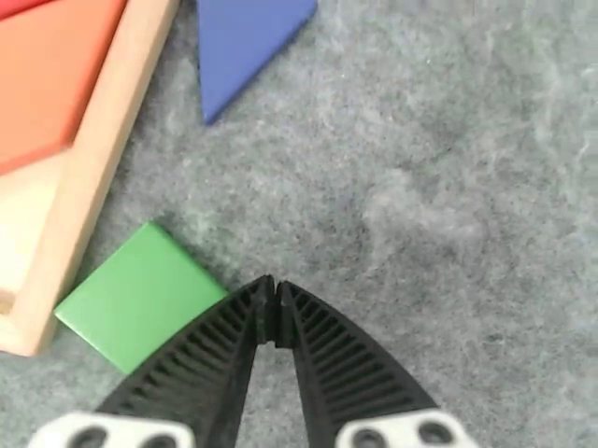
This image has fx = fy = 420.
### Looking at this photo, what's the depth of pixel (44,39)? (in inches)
~4.4 in

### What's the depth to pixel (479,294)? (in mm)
~139 mm

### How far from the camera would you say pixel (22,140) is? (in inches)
~4.4 in

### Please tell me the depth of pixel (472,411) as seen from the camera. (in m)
~0.140 m

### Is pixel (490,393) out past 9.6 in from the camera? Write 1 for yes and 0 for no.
0

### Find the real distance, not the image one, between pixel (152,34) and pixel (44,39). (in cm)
~2.8 cm

